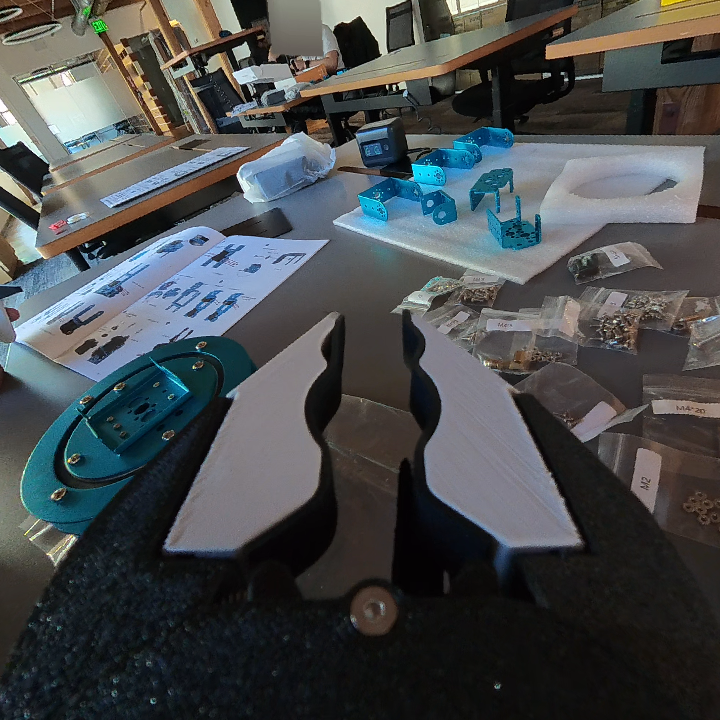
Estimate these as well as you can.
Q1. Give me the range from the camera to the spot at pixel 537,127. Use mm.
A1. 2874

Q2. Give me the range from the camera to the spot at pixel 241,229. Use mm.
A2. 645

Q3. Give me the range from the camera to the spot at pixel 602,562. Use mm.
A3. 59

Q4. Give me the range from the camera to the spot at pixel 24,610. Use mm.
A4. 238

